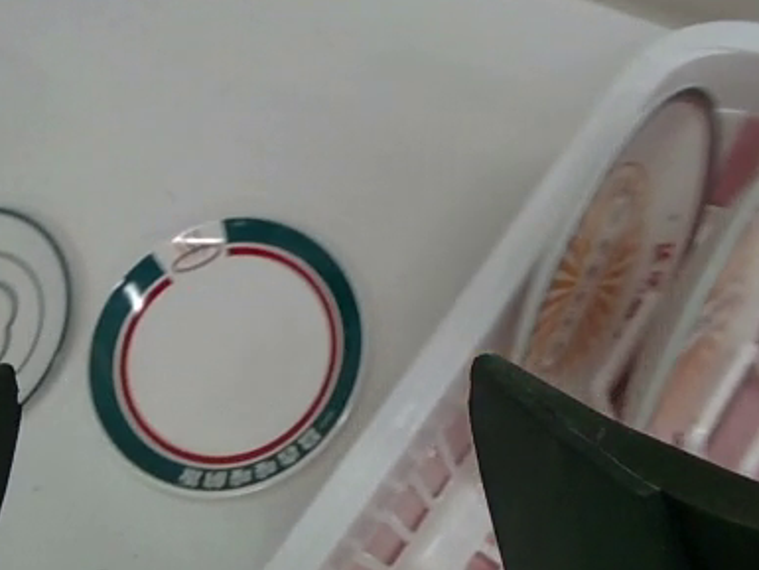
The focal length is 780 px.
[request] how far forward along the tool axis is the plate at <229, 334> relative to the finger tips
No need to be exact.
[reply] 8 inches.
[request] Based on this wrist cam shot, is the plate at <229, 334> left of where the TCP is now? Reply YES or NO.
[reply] YES.
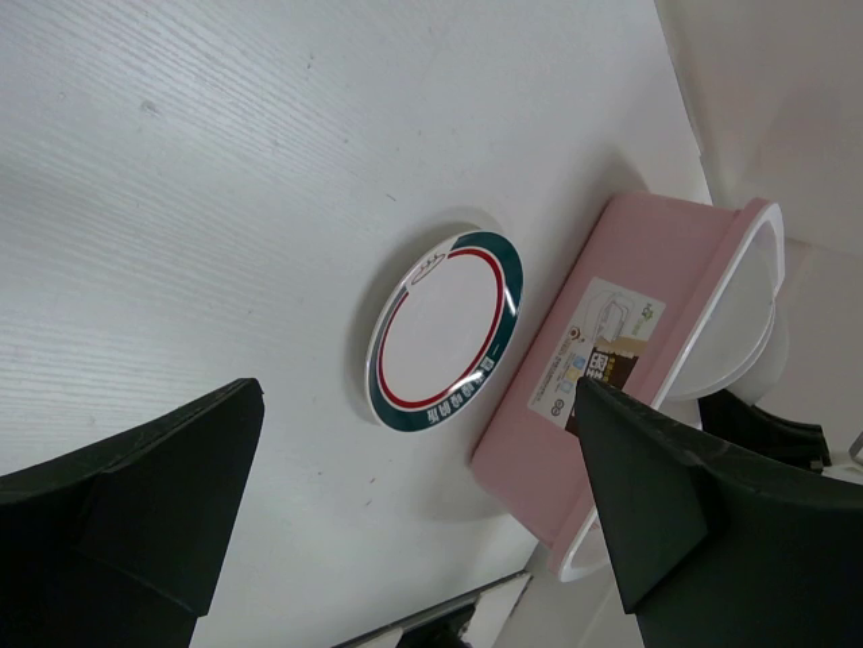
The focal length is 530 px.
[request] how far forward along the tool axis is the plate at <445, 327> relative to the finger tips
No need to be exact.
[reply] 8 inches.
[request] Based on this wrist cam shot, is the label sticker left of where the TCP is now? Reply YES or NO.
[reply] NO.
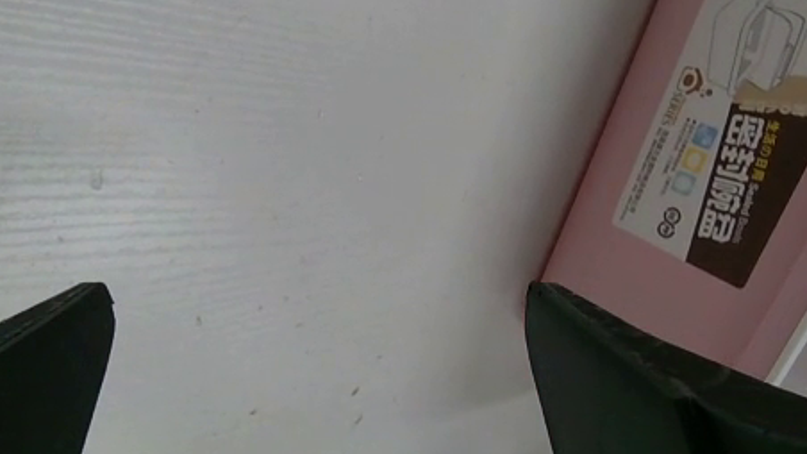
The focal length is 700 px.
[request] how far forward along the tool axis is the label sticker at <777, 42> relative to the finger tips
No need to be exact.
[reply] 8 inches.
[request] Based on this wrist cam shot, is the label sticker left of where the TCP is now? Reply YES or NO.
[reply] NO.
